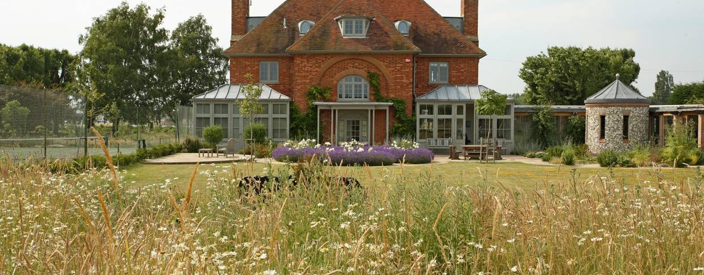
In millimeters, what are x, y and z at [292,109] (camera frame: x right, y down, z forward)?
(-2599, -1225, 26513)

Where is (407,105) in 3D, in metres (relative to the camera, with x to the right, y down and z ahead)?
(2.41, -1.36, 26.32)

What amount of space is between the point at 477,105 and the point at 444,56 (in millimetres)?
4514

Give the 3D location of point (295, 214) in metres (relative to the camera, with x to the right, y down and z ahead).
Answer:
(-0.42, 0.57, 4.57)

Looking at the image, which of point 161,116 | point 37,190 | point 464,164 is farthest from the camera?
point 161,116

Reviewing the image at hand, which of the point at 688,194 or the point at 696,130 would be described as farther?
the point at 696,130

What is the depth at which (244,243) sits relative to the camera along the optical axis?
2.95m

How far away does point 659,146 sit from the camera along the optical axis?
22135 mm

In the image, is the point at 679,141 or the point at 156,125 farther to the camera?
the point at 156,125

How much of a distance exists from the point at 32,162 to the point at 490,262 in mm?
6810

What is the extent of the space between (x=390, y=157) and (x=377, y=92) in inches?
359

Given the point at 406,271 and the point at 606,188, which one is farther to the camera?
the point at 606,188

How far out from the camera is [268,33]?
94.2ft

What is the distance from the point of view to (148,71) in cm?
4126

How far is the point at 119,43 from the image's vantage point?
39.5 meters

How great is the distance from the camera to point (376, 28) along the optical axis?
2672 centimetres

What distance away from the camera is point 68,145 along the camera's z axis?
1489 centimetres

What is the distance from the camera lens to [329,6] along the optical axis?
30234 mm

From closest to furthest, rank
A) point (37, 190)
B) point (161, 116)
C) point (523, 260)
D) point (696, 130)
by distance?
point (523, 260) → point (37, 190) → point (696, 130) → point (161, 116)

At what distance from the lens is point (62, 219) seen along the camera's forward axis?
15.4 ft

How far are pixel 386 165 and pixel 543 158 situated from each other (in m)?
6.00

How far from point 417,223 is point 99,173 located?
4244mm

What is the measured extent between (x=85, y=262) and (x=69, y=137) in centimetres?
1329
